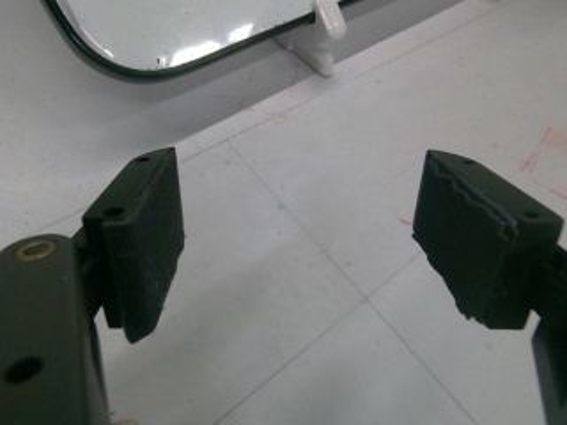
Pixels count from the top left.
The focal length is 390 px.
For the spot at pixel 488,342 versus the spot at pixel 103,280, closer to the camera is the spot at pixel 103,280.
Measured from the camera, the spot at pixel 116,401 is 11.7 cm away.
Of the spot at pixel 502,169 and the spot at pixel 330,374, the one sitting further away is the spot at pixel 502,169.
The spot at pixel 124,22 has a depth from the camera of 14.2 cm.
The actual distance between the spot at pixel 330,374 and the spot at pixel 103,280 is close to 8.4 cm.
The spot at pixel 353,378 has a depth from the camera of 13.0 cm.
